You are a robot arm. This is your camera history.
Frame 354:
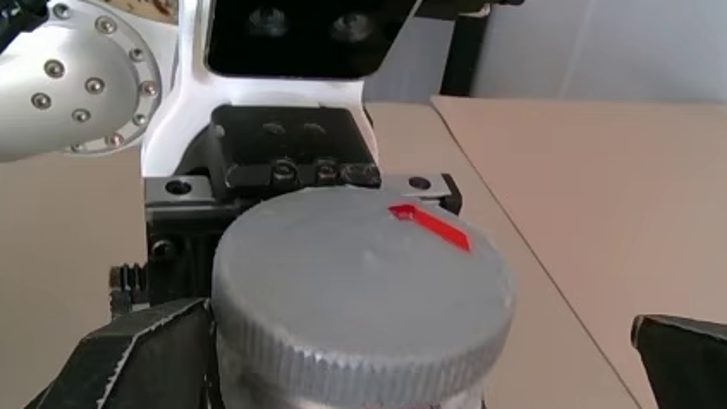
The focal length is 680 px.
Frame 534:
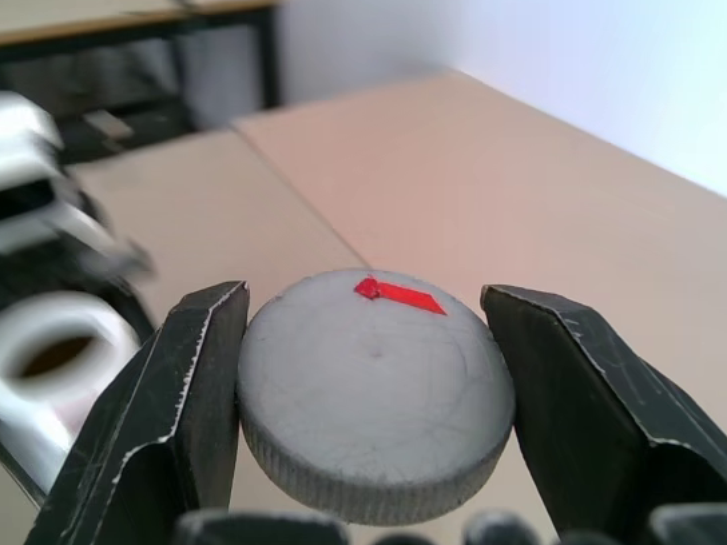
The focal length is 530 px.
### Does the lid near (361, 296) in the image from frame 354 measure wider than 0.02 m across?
Yes

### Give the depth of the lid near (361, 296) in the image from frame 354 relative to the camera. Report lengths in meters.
Roughly 0.100 m

